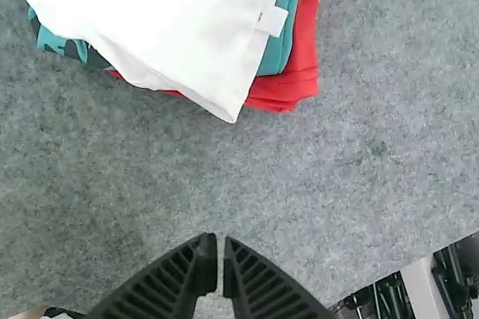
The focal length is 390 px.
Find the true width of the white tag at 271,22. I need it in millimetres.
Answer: 13 millimetres
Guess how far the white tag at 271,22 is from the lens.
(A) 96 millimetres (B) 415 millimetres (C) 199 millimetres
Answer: C
